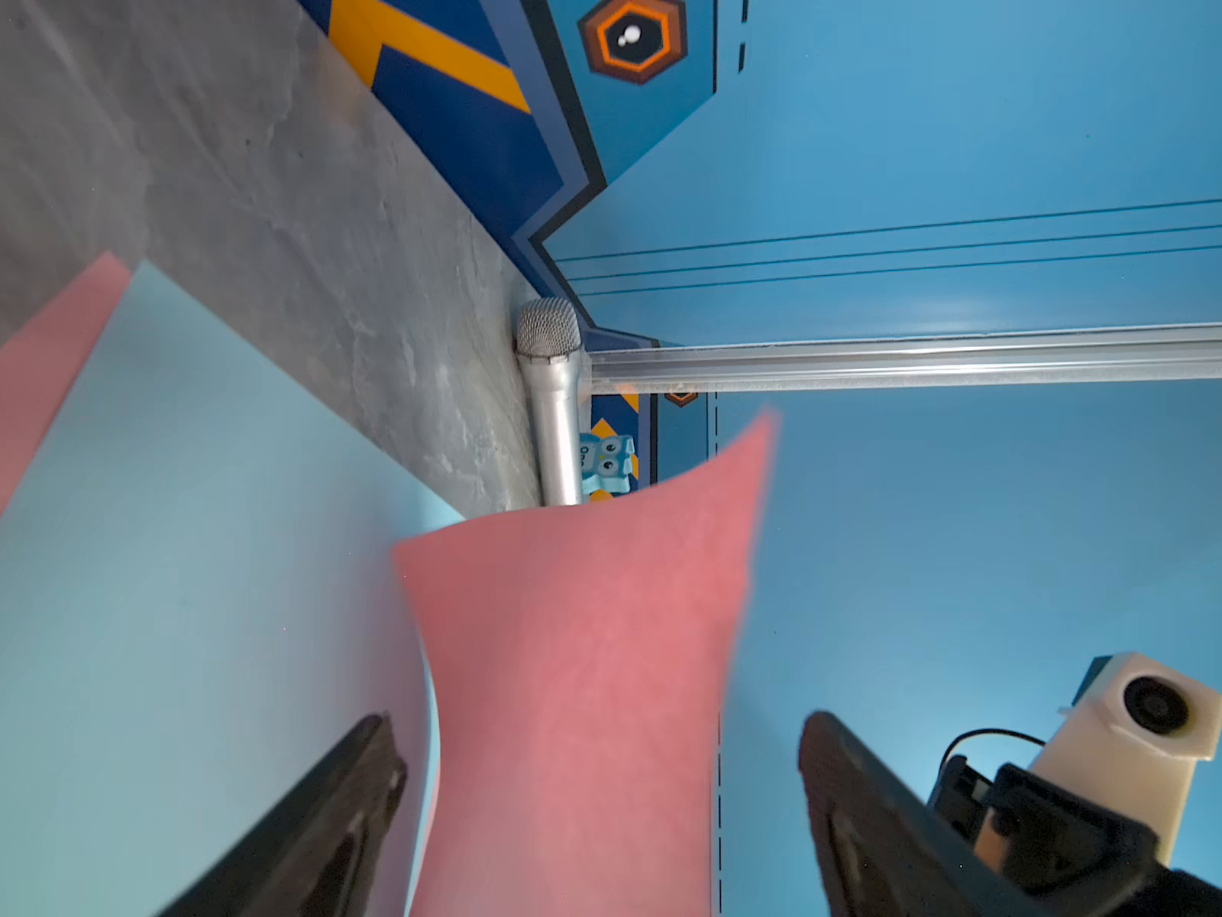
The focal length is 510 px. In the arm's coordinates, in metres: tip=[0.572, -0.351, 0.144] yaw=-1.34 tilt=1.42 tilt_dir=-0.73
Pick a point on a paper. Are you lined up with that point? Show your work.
Paper: pixel (177, 628)
Where the gripper would land if lowered vertically: (90, 703)
Gap right in the picture ≈ 0.018 m
Gap up in the picture ≈ 0.012 m
Picture right, in the arm's axes = (cos(yaw), sin(yaw)) = (cos(-1.34), sin(-1.34)) = (0.229, -0.973)
Picture up, in the arm's axes = (-sin(yaw), cos(yaw)) = (0.973, 0.229)
Move = gap right × picture right + gap up × picture up = 0.018 × (0.229, -0.973) + 0.012 × (0.973, 0.229) = (0.016, -0.015) m
Target = tip + move = (0.572, -0.351) + (0.016, -0.015) = (0.588, -0.366) m
Length of the move = √(0.016² + (-0.015)²) = 0.022 m
Lined up (within 0.02 m)? 0.022 ≥ 0.02, so no
